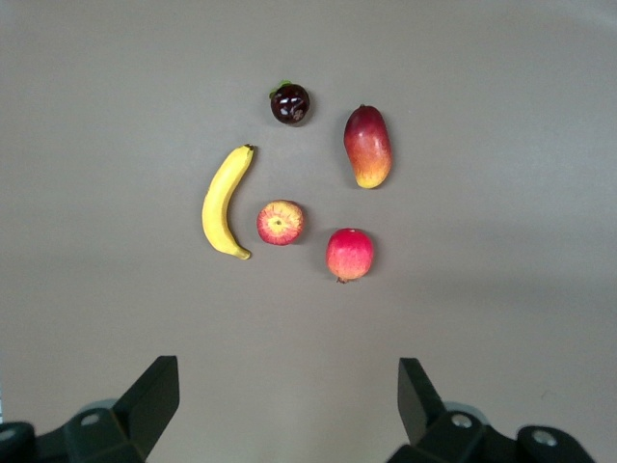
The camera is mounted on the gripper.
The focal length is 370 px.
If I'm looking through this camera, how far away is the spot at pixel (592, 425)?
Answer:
0.613 m
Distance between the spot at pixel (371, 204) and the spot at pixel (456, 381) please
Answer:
0.337 m
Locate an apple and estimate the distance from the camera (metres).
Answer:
(280, 222), 0.575 m
